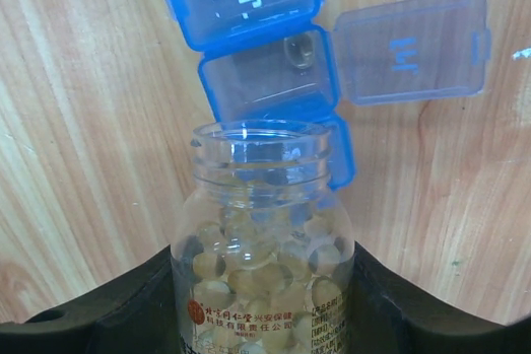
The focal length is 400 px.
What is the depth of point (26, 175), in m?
0.144
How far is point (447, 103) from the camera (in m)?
0.154
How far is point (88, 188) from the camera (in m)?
0.150
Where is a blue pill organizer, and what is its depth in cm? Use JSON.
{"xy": [244, 6], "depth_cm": 10.4}
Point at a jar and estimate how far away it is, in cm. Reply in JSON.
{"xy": [262, 253], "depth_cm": 9.1}
